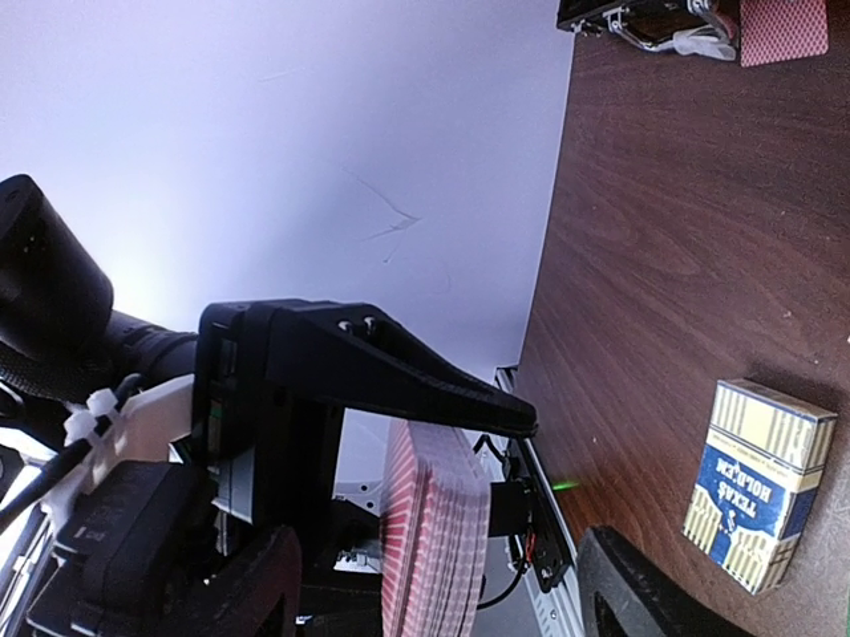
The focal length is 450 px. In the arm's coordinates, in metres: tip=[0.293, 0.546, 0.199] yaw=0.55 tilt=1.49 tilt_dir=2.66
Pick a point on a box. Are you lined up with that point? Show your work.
Box: pixel (768, 441)
Where the gripper would land, going straight down: (439, 556)
Error right in the picture ≈ -0.034 m (as if seen from straight overhead; perspective puts the point's pixel right of the landing spot)
Error up in the picture ≈ 0.034 m
Picture right, in the arm's axes = (cos(yaw), sin(yaw)) = (cos(0.55), sin(0.55)) = (0.853, 0.523)
Picture up, in the arm's axes = (-sin(yaw), cos(yaw)) = (-0.523, 0.853)
Move = error right × picture right + error up × picture up = -0.034 × (0.853, 0.523) + 0.034 × (-0.523, 0.853) = (-0.047, 0.011) m
Goal = tip + move = (0.293, 0.546) + (-0.047, 0.011) = (0.246, 0.557) m
Length of the move = √((-0.047)² + 0.011²) = 0.048 m
Lined up (within 0.02 m)? 0.048 ≥ 0.02, so no
